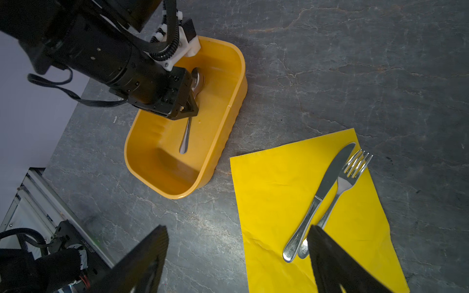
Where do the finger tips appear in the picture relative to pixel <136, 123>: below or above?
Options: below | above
below

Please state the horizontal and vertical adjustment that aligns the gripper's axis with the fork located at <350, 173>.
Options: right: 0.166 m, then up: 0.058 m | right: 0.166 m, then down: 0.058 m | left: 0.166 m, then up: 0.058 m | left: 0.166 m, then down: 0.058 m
right: 0.166 m, then down: 0.058 m

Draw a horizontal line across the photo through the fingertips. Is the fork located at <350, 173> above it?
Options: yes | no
yes

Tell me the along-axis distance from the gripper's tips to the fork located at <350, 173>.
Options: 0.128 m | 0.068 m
0.128 m

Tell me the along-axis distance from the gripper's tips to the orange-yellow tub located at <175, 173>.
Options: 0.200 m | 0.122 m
0.200 m

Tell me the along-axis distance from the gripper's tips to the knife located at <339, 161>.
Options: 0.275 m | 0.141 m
0.141 m

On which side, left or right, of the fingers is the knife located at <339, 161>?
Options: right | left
right

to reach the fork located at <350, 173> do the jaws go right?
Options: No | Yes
Yes

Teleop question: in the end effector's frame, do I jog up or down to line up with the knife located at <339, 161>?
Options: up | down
down

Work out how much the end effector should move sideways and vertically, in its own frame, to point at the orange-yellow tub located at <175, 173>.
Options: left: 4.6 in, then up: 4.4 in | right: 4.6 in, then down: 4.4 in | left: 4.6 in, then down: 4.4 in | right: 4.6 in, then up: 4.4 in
left: 4.6 in, then down: 4.4 in

